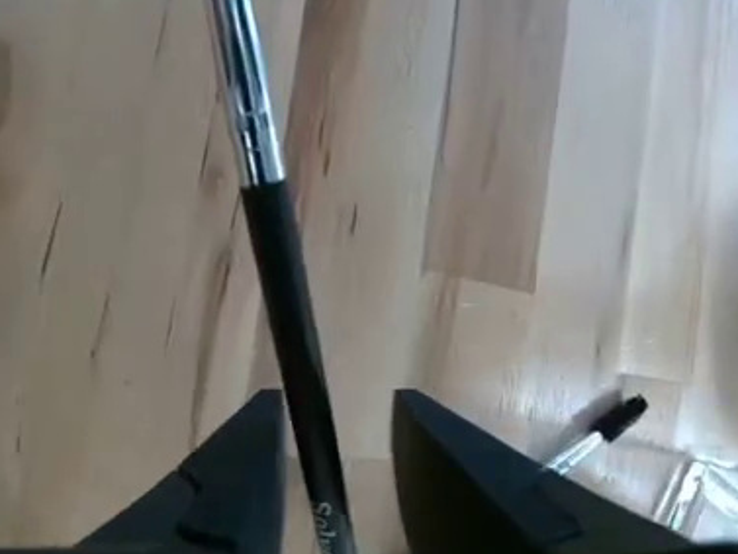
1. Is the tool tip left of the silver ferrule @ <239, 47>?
No.
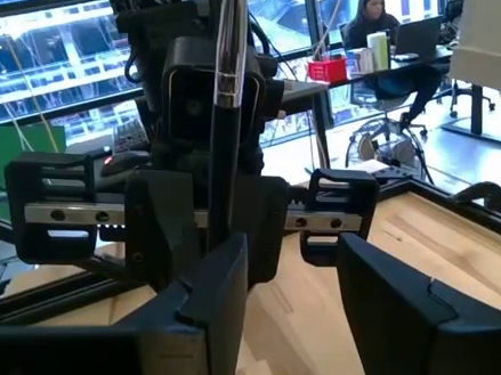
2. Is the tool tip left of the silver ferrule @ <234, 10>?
No.
